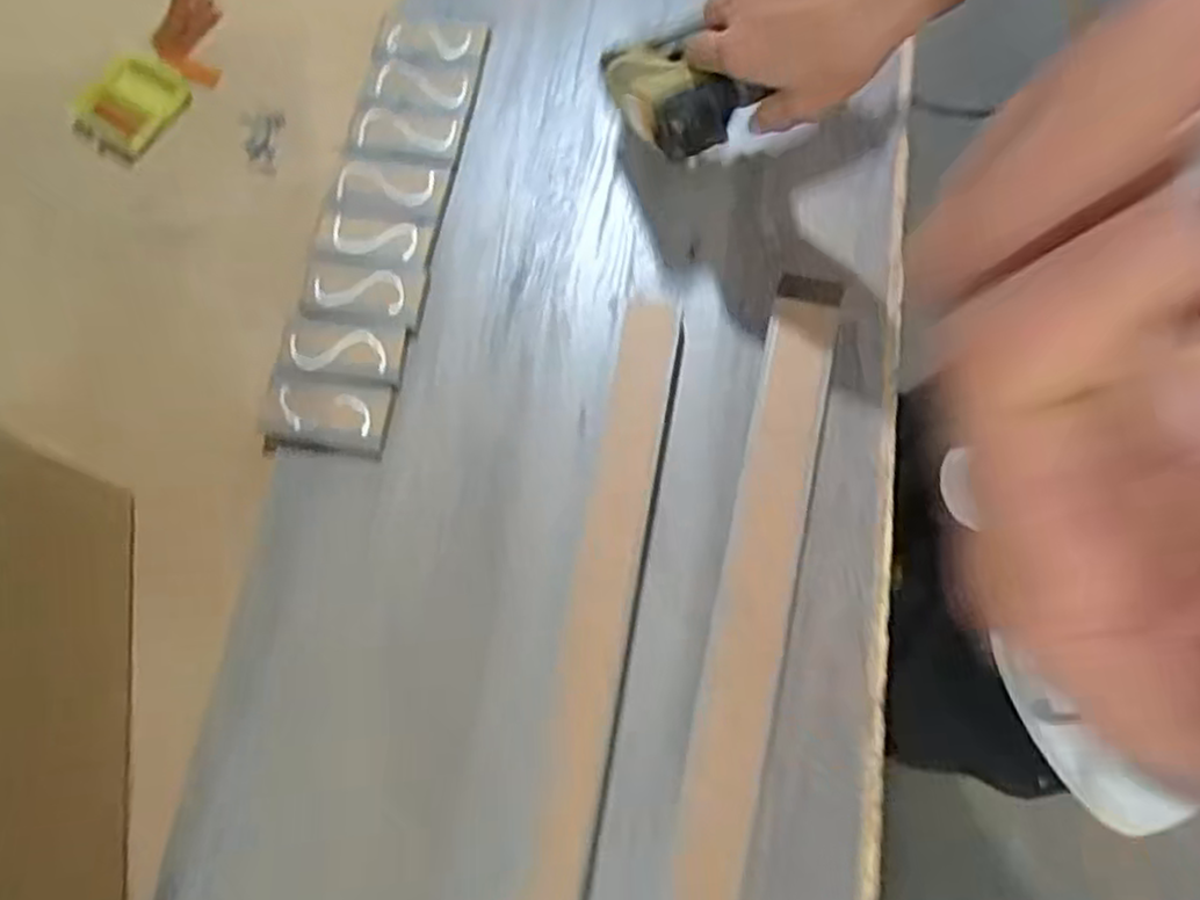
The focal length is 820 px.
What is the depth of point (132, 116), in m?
0.60
